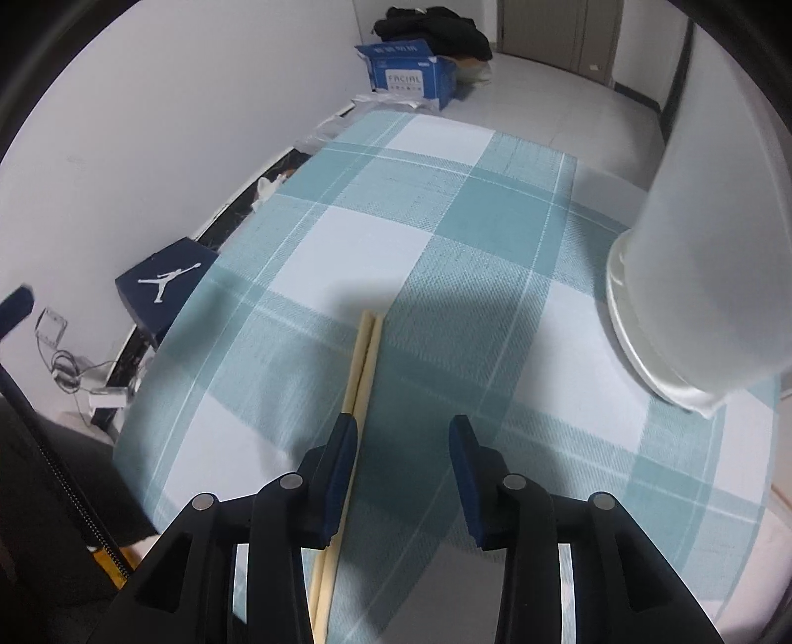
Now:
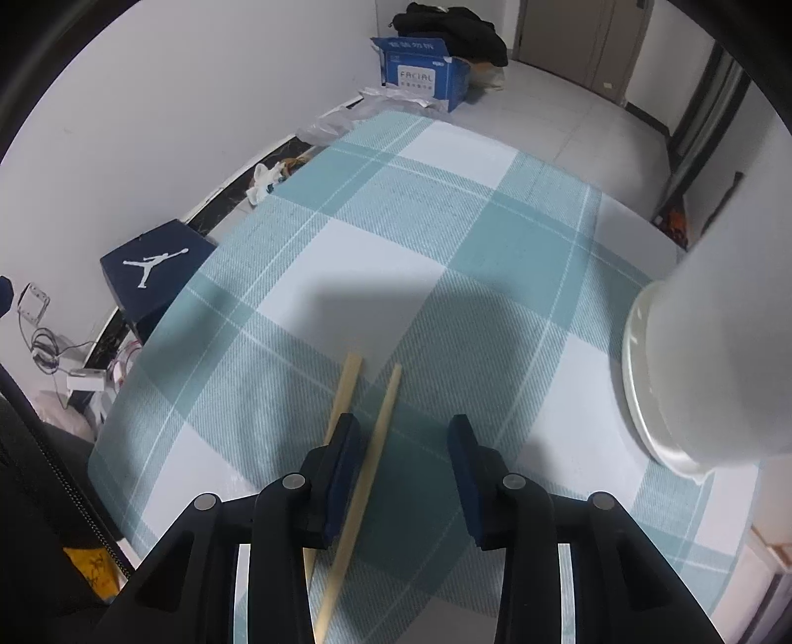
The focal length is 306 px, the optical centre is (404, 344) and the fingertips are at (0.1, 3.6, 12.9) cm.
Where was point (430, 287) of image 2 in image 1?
[420, 251]
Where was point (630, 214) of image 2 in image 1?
[605, 175]
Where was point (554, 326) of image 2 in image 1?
[537, 275]
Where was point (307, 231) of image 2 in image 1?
[309, 218]
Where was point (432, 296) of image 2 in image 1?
[421, 259]
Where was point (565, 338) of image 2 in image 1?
[549, 284]
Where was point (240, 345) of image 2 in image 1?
[254, 320]
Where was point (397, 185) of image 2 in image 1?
[385, 172]
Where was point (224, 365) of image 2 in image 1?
[240, 338]
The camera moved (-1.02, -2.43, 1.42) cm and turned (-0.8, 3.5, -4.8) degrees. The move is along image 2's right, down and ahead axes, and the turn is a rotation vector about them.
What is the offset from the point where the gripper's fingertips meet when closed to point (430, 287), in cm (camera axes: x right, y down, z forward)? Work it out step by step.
Match in image 1: (420, 251)
Lens distortion: small
Corrected for the turn = (420, 251) rotated by (0.8, -3.5, 4.8) degrees = (409, 247)
Parallax in y = 247 - 287 = -40 px
Pixels from centre = 247 - 344 = -97 px
Depth = (focal length * move down - pixels from centre * move ahead) / parallax = (306 * (-2.43) - (-97) * 1.42) / (-40) = (-743.58 - (-137.74)) / (-40) = -605.84 / (-40) = 15.1 cm
Right of the camera = (x - centre x) * depth / focal length = (430 - 404) * 15.1 / 306 = 1.3 cm
Down from the camera = (y - centre y) * depth / focal length = (287 - 344) * 15.1 / 306 = -2.8 cm
From the fingertips = (right, down, depth) - fingertips = (1.3, -2.8, 15.1) - (0.1, 3.6, 12.9) = (1.2, -6.4, 2.2) cm
Is that point where the fingertips would close? no
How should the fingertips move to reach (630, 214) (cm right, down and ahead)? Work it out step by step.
Match in image 1: (605, 175)
Lens distortion: large, but it has little effect on this depth
Corrected for the turn = (605, 175) rotated by (0.8, -3.5, 4.8) degrees = (594, 192)
Parallax in x = 594 - 630 = -36 px
Pixels from centre = 594 - 404 = 190 px
Depth = (focal length * move right - pixels from centre * move ahead) / parallax = (306 * (-1.02) - 190 * 1.42) / (-36) = (-312.12 - 269.8) / (-36) = -581.92 / (-36) = 16.2 cm
Right of the camera ~ 16.4 cm
Down from the camera ~ -9.4 cm
From the fingertips = (right, down, depth) - fingertips = (16.4, -9.4, 16.2) - (0.1, 3.6, 12.9) = (16.3, -13.0, 3.3) cm
Is that point where the fingertips would close? no
